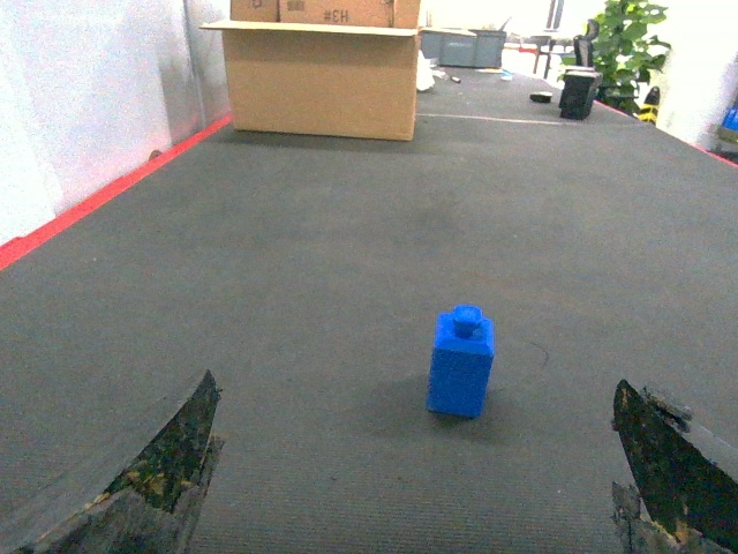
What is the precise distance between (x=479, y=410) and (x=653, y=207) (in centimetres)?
66.8

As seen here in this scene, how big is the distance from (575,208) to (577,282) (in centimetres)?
28.6

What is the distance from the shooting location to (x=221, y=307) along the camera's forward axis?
20.00 inches

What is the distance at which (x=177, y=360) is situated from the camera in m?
0.431

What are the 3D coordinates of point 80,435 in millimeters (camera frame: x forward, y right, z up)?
(355, -230, -113)

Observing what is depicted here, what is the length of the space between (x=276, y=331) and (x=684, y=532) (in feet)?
1.394

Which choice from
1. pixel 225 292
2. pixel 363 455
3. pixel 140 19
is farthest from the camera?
pixel 140 19

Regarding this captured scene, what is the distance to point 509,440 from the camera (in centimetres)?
36.4

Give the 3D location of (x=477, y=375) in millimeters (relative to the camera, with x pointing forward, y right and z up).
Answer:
(358, 76, -67)

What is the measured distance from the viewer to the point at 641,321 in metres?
0.510

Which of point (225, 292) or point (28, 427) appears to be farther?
point (225, 292)

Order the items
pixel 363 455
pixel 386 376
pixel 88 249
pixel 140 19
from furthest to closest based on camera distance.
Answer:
pixel 140 19 > pixel 88 249 > pixel 386 376 > pixel 363 455

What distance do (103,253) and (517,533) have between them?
58.6cm

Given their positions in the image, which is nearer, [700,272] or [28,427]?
[28,427]

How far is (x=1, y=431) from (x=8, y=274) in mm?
281

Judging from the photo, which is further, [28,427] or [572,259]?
[572,259]

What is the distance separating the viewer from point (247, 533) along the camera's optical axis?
29.8 centimetres

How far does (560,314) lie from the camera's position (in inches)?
20.30

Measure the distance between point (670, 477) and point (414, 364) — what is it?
0.357 meters

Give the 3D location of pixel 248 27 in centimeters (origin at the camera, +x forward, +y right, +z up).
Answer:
(101.0, -28.5, 57.4)

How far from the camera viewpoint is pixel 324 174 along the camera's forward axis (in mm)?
923

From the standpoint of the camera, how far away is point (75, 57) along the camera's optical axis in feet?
2.417

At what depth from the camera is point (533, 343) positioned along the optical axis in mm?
469
